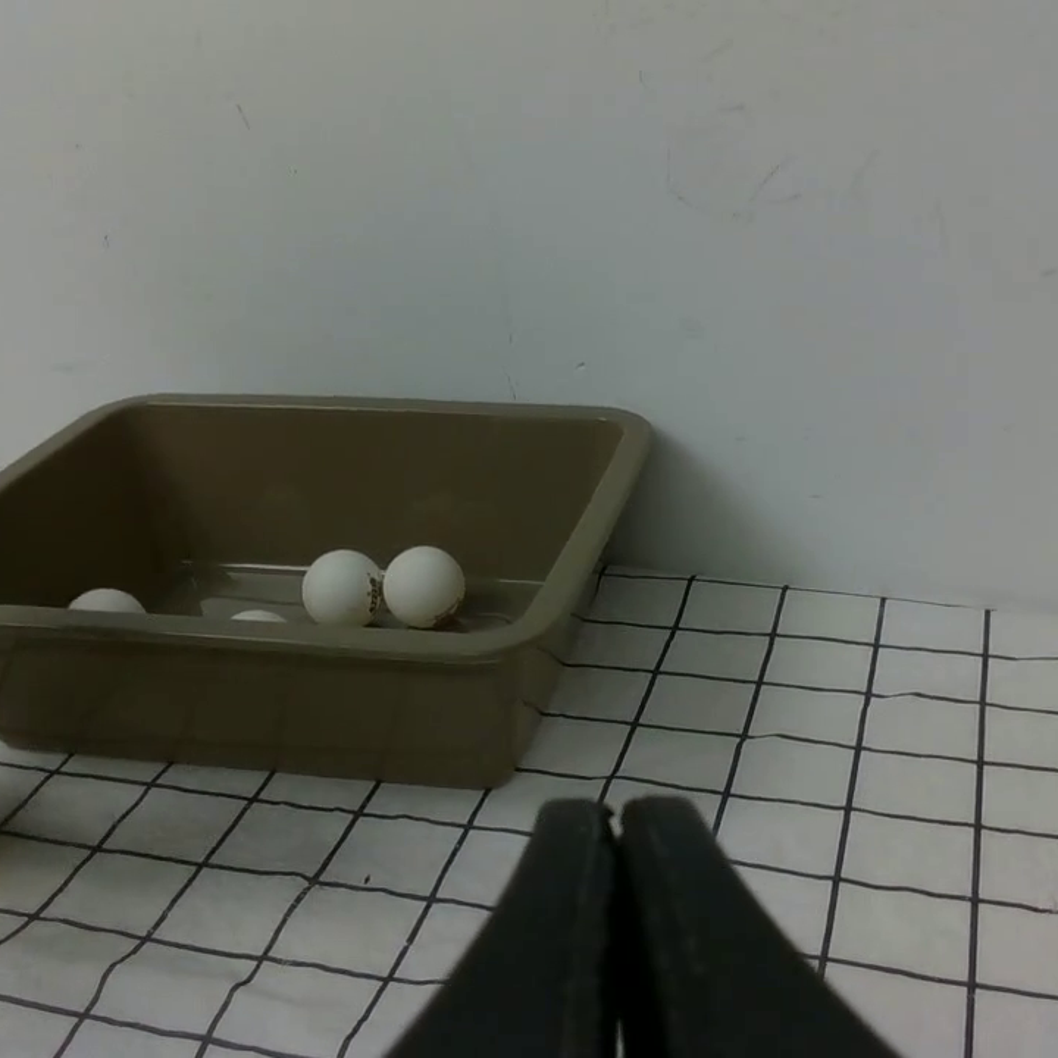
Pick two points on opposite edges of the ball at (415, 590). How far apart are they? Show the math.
Real span ~ 3.9 cm
Edges: (388, 607), (457, 566)
Span in the image = sqrt((457 - 388)**2 + (607 - 566)**2) = 80 px
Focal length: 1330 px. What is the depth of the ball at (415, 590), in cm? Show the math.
Depth = focal length * real span / span in the image = 1330 * 3.9 / 80 = 64.8 cm
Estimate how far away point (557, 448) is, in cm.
66.1
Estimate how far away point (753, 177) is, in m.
0.58
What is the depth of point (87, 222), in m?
0.72
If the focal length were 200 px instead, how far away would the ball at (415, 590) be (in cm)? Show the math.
Depth = focal length * real span / span in the image = 200 * 3.9 / 80 = 9.8 cm
